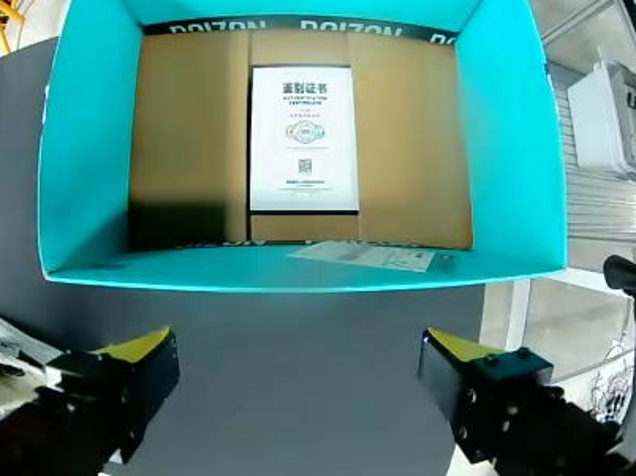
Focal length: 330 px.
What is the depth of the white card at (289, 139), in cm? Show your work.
True size ≈ 11.1 cm
Edges: (250, 139), (355, 139)
Size in the image = 355 − 250 = 105 px
Depth = focal length × true size / size in the image = 330 × 11.1 / 105 = 34.9 cm
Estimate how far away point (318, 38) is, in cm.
34.1
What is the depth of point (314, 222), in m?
0.35
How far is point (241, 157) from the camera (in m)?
0.34
